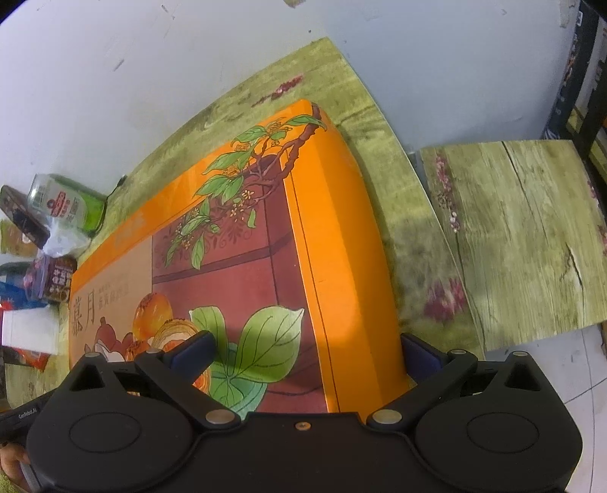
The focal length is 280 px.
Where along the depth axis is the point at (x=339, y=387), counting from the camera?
10.3 centimeters
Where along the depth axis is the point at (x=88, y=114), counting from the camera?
27.7 centimeters
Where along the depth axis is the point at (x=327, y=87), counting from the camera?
24.5 centimeters
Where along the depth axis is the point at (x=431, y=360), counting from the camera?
9.5 centimeters
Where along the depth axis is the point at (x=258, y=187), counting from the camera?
14.9 centimeters
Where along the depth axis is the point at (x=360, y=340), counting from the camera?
10.5 centimeters
